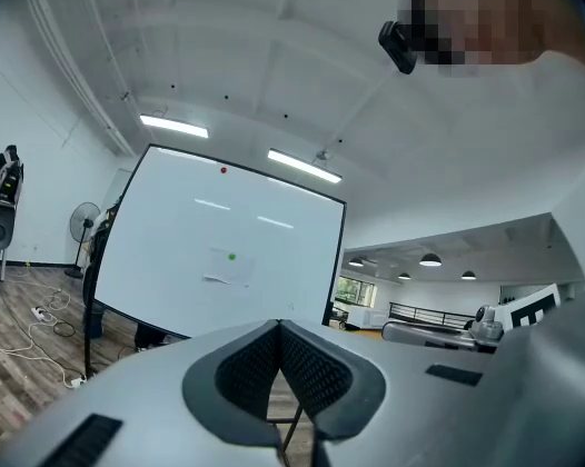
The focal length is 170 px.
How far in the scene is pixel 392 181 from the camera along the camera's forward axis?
3508mm

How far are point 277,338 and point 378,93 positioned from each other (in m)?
2.953

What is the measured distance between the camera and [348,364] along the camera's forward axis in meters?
0.056

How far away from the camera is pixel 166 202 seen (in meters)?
0.669

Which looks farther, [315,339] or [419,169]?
[419,169]

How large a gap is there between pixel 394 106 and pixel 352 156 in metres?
1.294

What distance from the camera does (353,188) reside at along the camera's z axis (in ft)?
13.405

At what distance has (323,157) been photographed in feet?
7.288

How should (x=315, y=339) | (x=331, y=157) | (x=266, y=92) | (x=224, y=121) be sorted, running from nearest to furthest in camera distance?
(x=315, y=339)
(x=266, y=92)
(x=224, y=121)
(x=331, y=157)

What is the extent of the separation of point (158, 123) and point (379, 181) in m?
4.460

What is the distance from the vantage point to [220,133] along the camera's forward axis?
303.1 centimetres

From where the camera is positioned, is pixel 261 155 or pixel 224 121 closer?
pixel 224 121

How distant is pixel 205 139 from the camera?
3166mm

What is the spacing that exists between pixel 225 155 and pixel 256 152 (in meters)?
0.809

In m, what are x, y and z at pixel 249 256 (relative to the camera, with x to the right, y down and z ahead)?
(-0.196, 0.105, 0.748)

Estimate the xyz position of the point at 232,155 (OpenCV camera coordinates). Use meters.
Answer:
(-1.386, -1.859, 3.611)

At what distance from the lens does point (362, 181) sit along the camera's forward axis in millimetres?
3770

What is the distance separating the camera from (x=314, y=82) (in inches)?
75.61

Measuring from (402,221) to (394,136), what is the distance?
173.0 centimetres

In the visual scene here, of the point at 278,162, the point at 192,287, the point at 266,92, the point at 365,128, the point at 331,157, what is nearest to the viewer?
the point at 192,287

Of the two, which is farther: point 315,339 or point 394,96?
point 394,96

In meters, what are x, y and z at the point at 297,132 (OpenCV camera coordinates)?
(0.107, -1.896, 2.892)

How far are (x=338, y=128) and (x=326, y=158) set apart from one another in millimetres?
889
